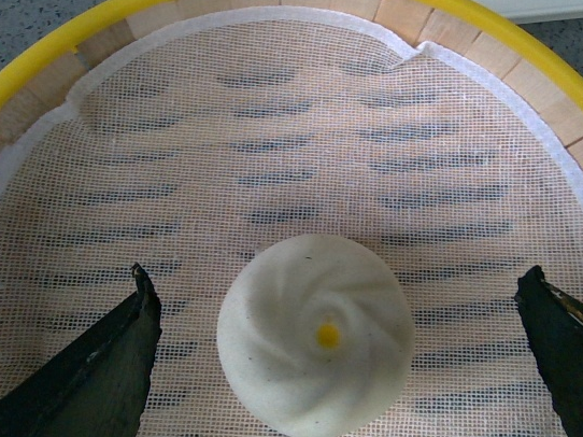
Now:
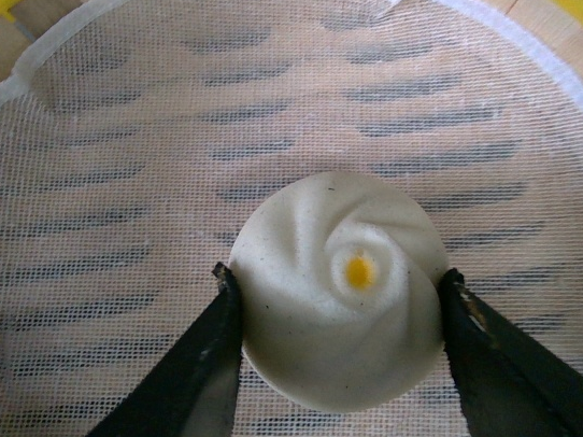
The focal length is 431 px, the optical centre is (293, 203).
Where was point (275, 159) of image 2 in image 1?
[294, 189]
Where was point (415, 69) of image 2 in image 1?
[419, 117]
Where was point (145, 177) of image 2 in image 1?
[176, 198]
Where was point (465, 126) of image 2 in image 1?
[460, 170]
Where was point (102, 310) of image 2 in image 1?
hidden
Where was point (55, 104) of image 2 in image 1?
[97, 127]
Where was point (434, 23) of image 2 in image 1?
[438, 78]
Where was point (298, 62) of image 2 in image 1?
[317, 103]
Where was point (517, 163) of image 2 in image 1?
[503, 205]
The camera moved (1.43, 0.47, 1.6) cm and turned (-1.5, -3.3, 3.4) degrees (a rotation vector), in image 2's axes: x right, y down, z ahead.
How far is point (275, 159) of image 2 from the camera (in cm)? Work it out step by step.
In image 1: (294, 189)
Lens distortion: small
With the camera's turn undone = (294, 189) rotated by (1.5, 3.3, -3.4) degrees = (318, 177)
Disparity in x = 318 − 275 = 43 px
Pixels from centre = 318 − 293 = 25 px
Depth = (focal length × move right − pixels from centre × move ahead) ÷ disparity = (431 × 1.43 − 25 × 1.6) ÷ 43 = (616.33 − 40) ÷ 43 = 576.33 ÷ 43 = 13.4 cm
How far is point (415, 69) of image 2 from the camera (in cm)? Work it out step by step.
In image 1: (419, 117)
Lens distortion: small
With the camera's turn undone = (419, 117) rotated by (1.5, 3.3, -3.4) degrees = (441, 95)
Disparity in x = 441 − 415 = 26 px
Pixels from centre = 441 − 293 = 148 px
Depth = (focal length × move right − pixels from centre × move ahead) ÷ disparity = (431 × 1.43 − 148 × 1.6) ÷ 26 = (616.33 − 236.8) ÷ 26 = 379.53 ÷ 26 = 14.6 cm
